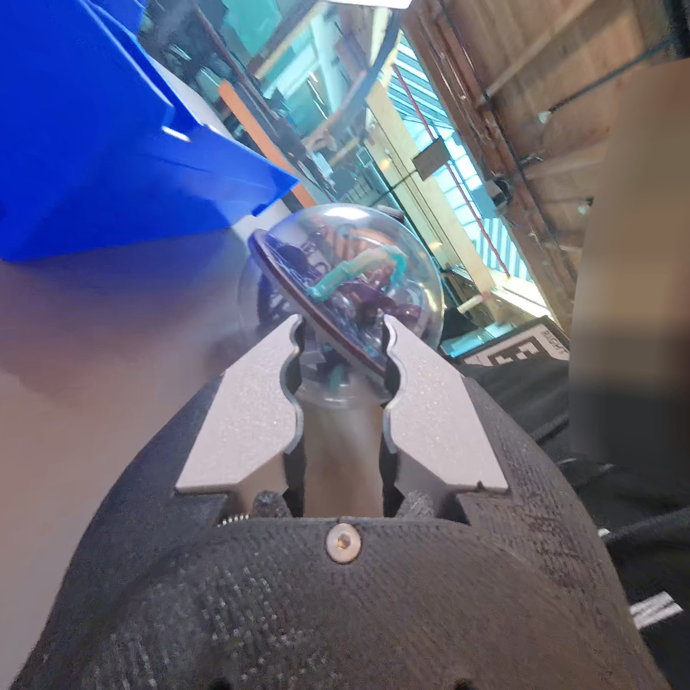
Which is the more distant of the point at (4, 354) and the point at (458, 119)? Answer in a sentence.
It's the point at (458, 119).

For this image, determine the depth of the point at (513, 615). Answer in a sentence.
It's 4.2 centimeters away.

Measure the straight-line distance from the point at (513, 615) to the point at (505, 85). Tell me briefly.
approx 578.8 centimeters

